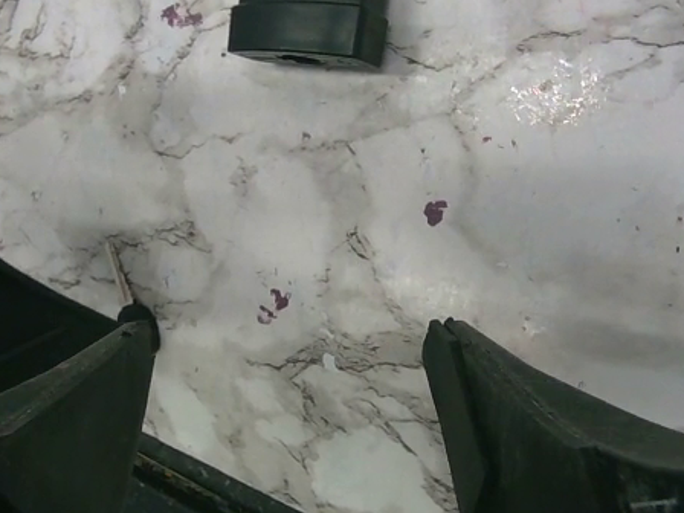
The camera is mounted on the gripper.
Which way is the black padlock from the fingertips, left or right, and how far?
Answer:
right 0.4 cm
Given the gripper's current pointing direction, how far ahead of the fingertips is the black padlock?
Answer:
about 10.6 cm
